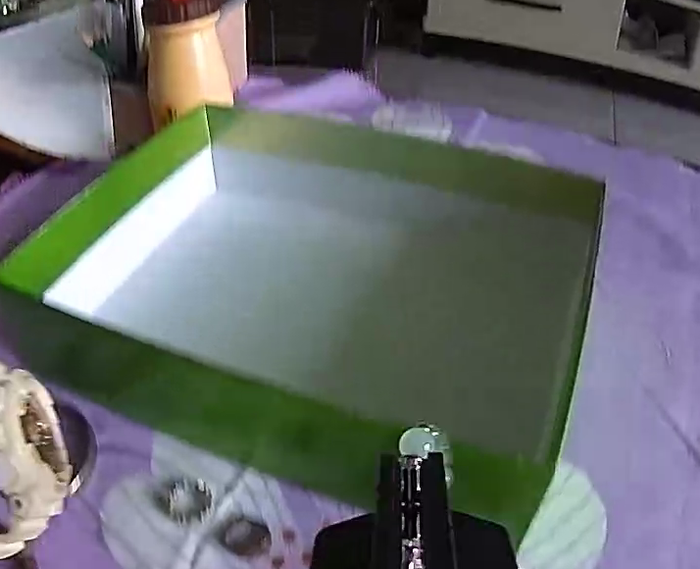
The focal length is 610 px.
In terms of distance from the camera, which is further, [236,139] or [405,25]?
[405,25]

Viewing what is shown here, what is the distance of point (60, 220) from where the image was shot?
309mm

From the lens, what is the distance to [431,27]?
5.905 ft

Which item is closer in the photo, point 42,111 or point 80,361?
point 80,361

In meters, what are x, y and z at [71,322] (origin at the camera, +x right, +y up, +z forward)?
(-0.126, -0.015, 0.252)

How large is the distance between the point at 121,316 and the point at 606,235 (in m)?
0.334

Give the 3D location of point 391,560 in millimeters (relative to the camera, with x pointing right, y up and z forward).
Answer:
(6, -46, 93)

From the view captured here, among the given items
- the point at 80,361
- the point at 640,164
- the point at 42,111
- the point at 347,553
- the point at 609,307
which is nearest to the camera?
the point at 347,553

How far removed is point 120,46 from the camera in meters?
0.502

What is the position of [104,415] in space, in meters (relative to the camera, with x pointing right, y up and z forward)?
(-0.131, -0.067, 0.296)

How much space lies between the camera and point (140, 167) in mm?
365

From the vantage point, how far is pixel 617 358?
32.0 cm

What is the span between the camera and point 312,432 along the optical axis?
224 millimetres

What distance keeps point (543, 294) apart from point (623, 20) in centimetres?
159.7

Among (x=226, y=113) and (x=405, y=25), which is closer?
(x=226, y=113)

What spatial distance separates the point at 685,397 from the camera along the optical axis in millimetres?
296

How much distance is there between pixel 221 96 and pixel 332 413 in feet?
1.104

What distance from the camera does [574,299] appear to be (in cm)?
34.8

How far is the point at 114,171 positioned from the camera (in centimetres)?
34.1

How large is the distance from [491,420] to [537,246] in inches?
5.16

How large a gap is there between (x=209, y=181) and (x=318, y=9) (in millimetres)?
1474

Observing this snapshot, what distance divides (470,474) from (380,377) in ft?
0.376

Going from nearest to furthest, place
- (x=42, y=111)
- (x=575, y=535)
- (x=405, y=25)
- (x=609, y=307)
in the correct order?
(x=575, y=535) < (x=609, y=307) < (x=42, y=111) < (x=405, y=25)
